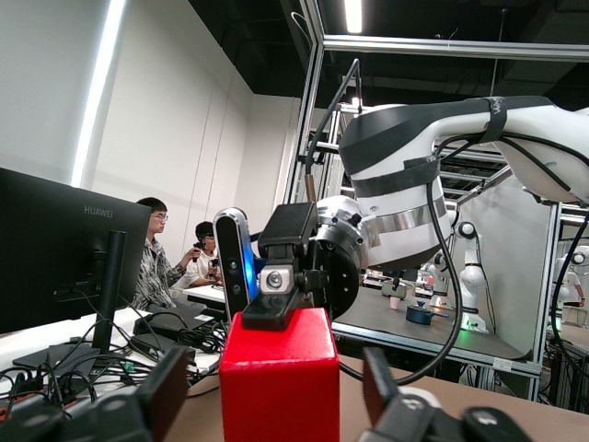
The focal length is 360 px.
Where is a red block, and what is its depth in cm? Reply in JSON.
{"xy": [279, 377], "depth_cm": 14.4}
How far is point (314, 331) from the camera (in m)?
0.166
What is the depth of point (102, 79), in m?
2.598
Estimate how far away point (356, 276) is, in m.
0.324
